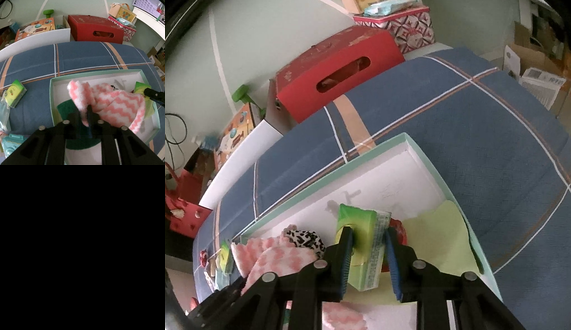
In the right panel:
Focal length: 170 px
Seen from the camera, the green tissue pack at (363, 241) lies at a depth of 11.1 cm.
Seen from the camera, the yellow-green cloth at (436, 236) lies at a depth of 13.6 cm.
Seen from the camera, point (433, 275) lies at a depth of 6.4 cm.
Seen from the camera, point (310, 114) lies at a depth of 41.2 cm.
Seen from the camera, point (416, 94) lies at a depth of 25.0 cm.
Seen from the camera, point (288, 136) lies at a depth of 32.9 cm.
